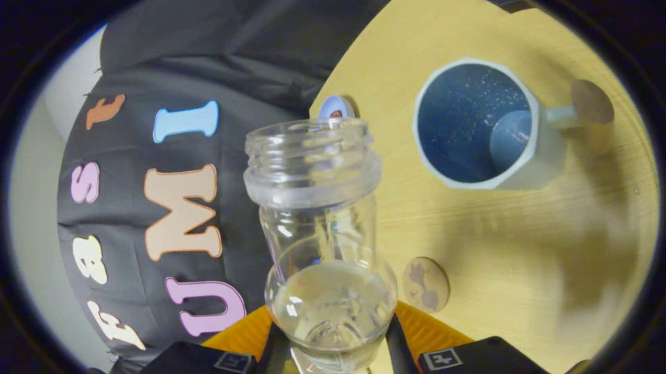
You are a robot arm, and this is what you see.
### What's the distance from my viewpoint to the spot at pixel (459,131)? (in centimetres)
13.4 cm.

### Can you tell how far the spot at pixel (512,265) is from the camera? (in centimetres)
13.9 cm.

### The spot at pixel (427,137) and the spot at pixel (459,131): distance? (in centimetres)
3.8 cm.

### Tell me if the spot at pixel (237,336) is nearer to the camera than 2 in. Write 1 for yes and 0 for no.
0

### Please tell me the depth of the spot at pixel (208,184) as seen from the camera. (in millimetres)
657 mm.

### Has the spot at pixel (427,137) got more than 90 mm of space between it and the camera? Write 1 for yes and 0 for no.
1

